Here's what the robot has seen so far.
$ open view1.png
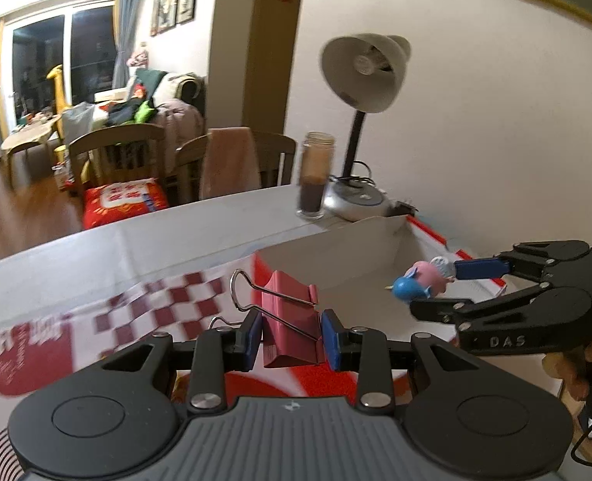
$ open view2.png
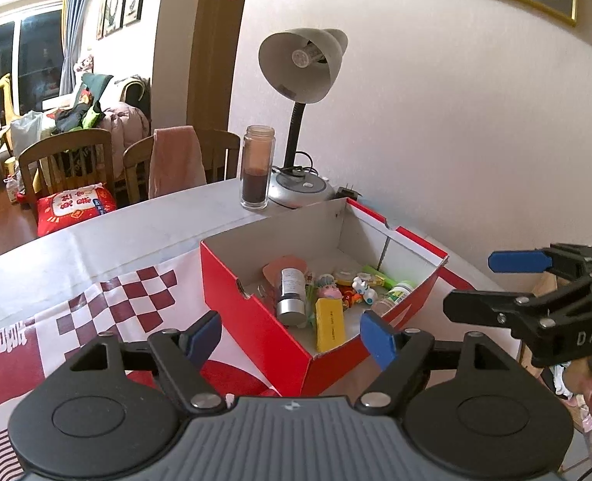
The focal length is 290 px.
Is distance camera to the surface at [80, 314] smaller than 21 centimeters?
No
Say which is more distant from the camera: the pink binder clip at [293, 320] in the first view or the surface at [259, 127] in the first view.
The surface at [259, 127] in the first view
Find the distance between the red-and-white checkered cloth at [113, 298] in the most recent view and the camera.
34.4 centimeters
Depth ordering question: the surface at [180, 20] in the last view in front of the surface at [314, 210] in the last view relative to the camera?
No
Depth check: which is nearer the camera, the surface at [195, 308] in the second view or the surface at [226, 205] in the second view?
The surface at [195, 308] in the second view
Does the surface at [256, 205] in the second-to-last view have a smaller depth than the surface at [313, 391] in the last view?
No
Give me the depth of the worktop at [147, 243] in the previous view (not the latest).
47.4 centimeters
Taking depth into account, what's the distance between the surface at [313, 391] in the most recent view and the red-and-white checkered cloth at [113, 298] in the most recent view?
29.5 centimeters
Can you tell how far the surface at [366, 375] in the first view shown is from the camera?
7.2 centimeters
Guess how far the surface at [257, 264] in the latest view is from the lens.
42.4 centimeters
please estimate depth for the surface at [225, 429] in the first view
4.7 centimeters
